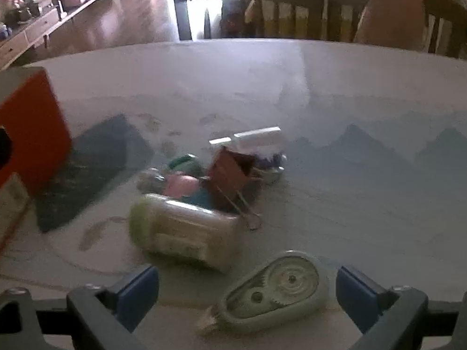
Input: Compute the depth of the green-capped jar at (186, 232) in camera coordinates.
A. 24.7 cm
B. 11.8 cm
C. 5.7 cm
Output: A
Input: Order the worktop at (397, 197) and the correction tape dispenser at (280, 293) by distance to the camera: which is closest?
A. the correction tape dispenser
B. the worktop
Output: A
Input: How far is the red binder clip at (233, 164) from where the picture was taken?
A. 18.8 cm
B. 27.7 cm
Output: B
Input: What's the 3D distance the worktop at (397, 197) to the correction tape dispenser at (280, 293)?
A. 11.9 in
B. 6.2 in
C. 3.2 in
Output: B
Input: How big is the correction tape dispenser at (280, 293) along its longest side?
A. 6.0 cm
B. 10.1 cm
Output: B
